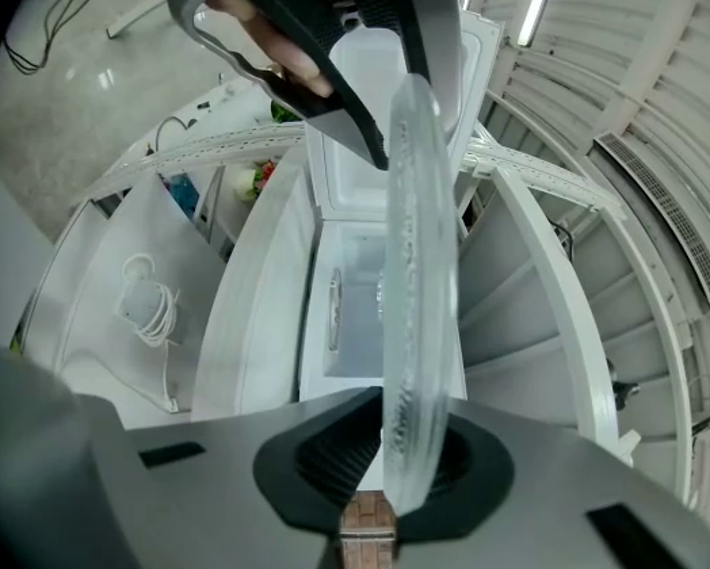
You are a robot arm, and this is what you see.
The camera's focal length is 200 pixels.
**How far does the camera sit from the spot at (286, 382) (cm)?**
28.1 centimetres.

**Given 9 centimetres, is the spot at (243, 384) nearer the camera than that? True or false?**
False.

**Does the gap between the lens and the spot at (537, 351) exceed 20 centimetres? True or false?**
True.

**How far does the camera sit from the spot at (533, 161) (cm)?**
35.5 centimetres.

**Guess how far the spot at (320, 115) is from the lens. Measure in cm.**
8.2 centimetres.

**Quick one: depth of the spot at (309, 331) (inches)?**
12.7 inches.

